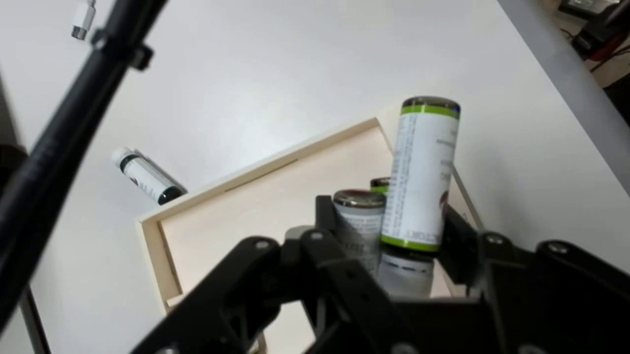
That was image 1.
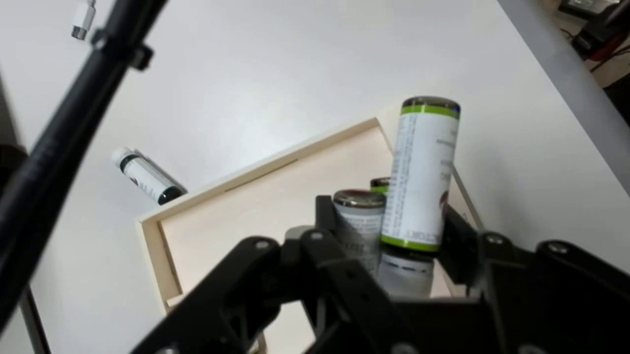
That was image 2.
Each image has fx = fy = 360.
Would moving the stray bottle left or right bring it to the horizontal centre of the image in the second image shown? right
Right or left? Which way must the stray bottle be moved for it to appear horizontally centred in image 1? right
